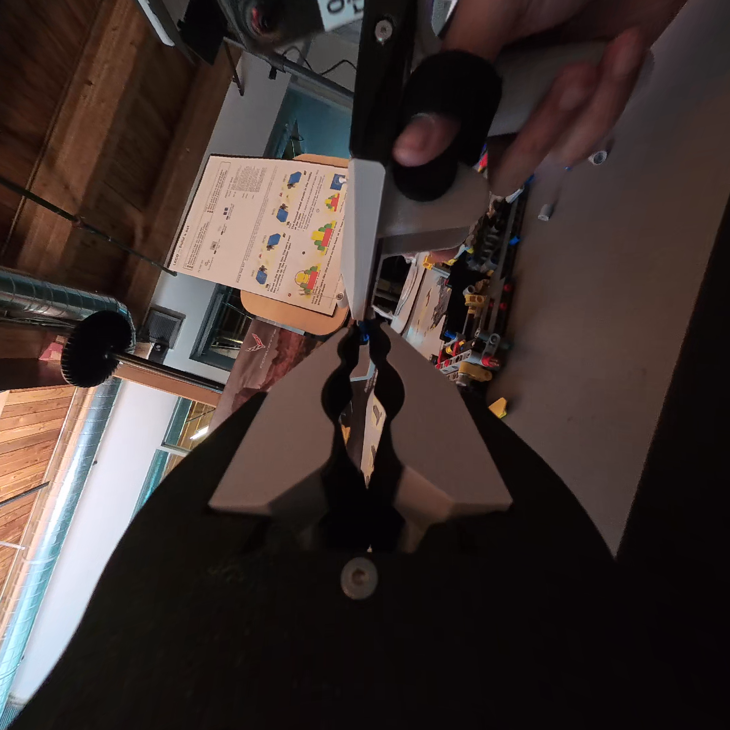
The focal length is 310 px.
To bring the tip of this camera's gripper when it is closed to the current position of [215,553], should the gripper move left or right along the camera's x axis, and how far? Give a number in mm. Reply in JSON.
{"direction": "left", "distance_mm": 28}

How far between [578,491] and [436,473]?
98 mm

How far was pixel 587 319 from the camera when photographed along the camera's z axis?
0.512ft

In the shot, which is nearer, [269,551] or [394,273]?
[269,551]

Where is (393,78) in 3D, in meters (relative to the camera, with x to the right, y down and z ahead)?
(0.010, -0.104, 0.111)

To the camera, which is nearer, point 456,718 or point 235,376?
point 456,718

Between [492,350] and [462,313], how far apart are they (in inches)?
2.41

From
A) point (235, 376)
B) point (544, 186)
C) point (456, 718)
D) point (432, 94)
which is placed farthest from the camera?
point (235, 376)

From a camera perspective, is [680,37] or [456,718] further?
[680,37]

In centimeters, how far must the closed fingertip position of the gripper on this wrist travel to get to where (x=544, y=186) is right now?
21.6

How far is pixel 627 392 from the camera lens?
0.404ft

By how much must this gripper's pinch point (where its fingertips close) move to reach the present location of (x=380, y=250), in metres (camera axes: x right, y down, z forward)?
(0.008, -0.045, 0.007)

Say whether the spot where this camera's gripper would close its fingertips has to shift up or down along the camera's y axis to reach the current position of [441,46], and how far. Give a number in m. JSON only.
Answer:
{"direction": "up", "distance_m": 0.112}

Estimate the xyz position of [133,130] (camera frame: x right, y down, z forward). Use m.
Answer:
(-2.381, -2.417, 3.152)

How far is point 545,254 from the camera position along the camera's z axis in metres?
0.213

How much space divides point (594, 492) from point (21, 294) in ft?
9.261

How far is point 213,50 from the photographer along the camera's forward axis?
68.2cm

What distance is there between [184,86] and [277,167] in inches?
179.60

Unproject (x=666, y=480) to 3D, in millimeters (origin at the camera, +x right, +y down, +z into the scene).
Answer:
(84, 32, 86)

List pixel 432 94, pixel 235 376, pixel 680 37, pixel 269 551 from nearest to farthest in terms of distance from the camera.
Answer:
1. pixel 269 551
2. pixel 432 94
3. pixel 680 37
4. pixel 235 376

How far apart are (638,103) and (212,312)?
14.567 feet

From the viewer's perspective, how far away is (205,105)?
3715 mm

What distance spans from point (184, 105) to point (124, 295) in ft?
7.896

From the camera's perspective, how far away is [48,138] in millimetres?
2425

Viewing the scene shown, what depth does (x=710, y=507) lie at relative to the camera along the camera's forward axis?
73 mm

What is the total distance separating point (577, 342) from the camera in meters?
0.158

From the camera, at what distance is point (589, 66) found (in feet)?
0.385
